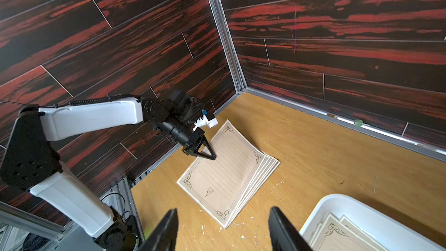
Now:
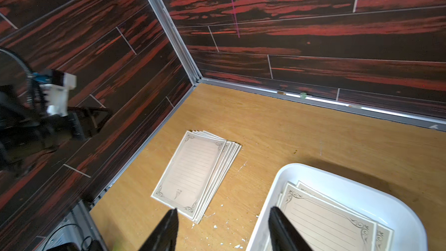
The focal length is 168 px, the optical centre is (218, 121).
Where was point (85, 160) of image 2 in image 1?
[136, 142]
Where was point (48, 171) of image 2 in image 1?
[107, 145]
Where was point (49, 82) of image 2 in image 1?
moved
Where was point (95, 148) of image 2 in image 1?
[145, 134]
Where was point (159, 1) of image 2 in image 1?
[221, 12]
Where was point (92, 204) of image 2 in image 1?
[134, 183]
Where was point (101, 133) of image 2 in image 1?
[151, 122]
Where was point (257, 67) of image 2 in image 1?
[309, 85]
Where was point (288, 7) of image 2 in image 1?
[358, 27]
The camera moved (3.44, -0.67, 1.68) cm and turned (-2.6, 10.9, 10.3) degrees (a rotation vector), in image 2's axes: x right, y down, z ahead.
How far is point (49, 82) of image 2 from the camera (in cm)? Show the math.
In image 1: it moved, so can't triangulate
Estimated depth ≈ 32.6 cm
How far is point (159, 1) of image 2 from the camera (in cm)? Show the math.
In image 1: (221, 12)
Lens distortion: small, but non-square pixels can throw off triangulation
Estimated depth ≈ 68.6 cm
